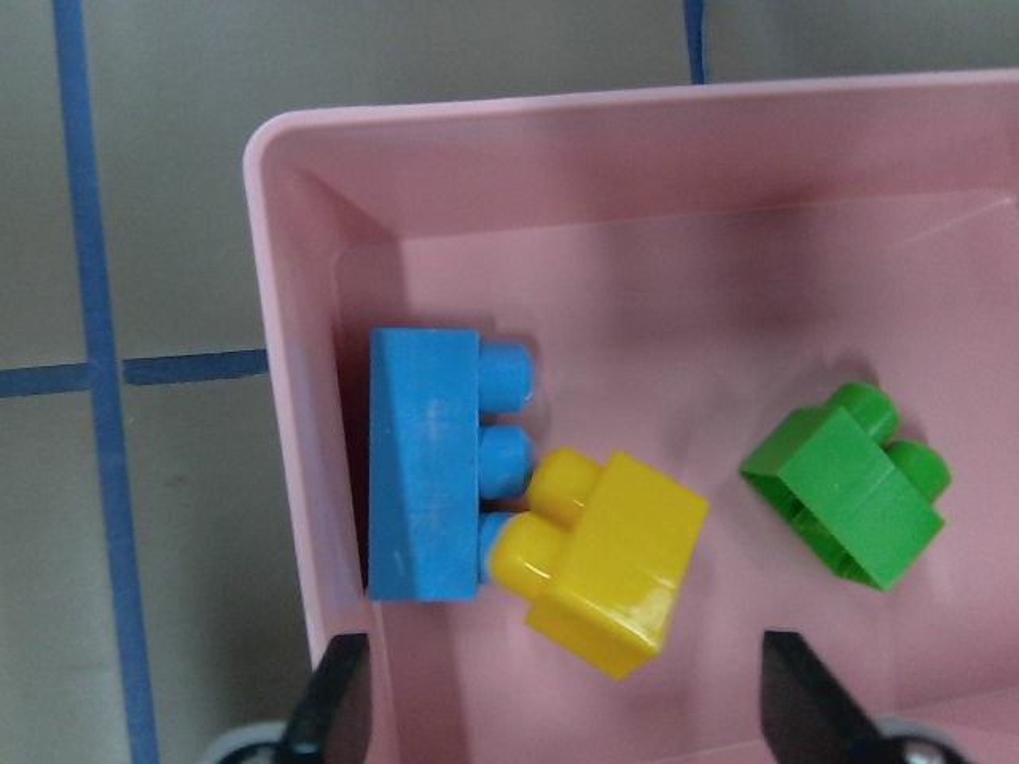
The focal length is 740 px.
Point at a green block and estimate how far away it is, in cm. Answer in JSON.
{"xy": [854, 492], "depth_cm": 27.5}
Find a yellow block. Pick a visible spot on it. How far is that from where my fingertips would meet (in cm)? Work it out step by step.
Where the fingertips would meet: pixel (571, 649), depth ≈ 16.0 cm
Yellow block: pixel (599, 549), depth ≈ 24.1 cm
Forward = object depth − fingertip depth = 24.1 − 16.0 = 8.1 cm
Right of the fingertips ≈ 1.6 cm
Down from the fingertips ≈ -0.4 cm
Straight-line distance = √(forward² + right² + down²) = √(8.1² + 1.6² + (-0.4)²) = 8.3 cm
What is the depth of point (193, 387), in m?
0.28
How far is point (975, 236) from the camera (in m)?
0.33
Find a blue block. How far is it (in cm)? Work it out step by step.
Position in the image: (440, 462)
Opposite edges: (451, 331), (451, 599)
Size in the image = 599 − 331 = 268 px
True size ≈ 9.2 cm
Distance = focal length × true size / size in the image = 740 × 9.2 / 268 = 25.4 cm
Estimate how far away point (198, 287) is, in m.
0.28
